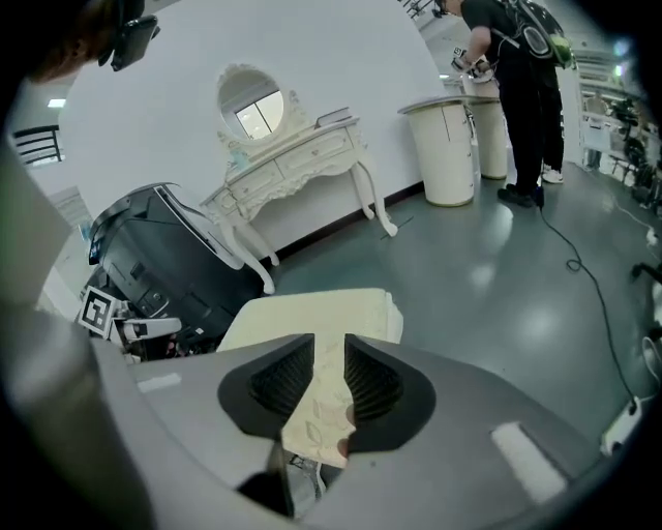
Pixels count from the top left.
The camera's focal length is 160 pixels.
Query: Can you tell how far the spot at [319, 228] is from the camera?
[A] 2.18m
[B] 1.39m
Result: [B]
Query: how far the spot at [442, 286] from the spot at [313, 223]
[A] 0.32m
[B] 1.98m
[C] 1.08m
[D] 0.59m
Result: [C]
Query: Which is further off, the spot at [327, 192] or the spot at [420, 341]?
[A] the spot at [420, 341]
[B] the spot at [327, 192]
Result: [B]
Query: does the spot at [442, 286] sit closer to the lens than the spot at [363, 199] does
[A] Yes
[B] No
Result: [A]
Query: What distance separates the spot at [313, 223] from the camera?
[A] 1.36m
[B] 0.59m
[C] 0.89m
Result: [A]
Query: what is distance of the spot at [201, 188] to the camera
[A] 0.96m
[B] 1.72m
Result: [A]
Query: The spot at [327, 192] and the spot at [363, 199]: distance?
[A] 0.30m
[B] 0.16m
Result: [A]
